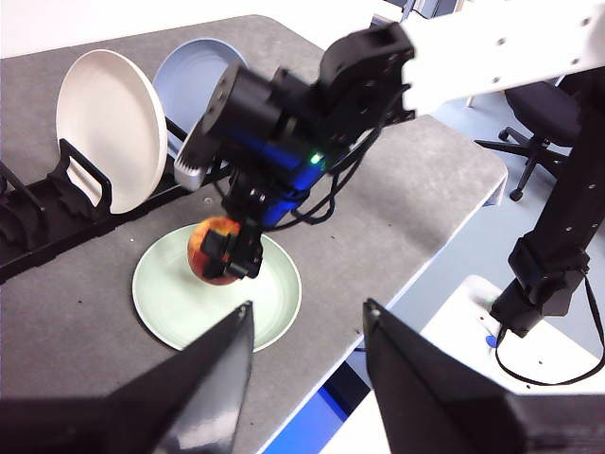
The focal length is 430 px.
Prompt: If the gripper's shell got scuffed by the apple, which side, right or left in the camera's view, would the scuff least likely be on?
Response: right

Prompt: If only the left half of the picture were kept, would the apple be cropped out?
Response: no

